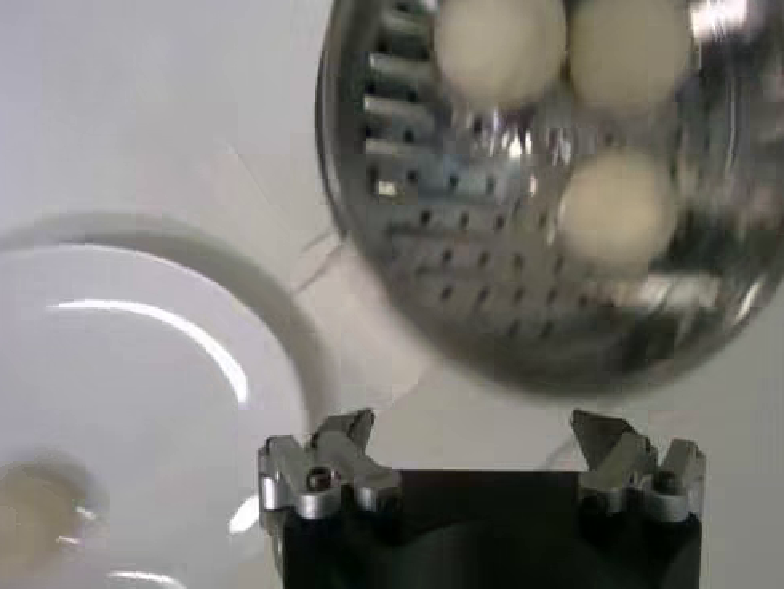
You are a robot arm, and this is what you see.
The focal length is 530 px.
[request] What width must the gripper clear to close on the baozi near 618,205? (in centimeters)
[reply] Around 7.1 cm across.
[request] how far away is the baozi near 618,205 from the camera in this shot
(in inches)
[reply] I'd estimate 12.3 in.
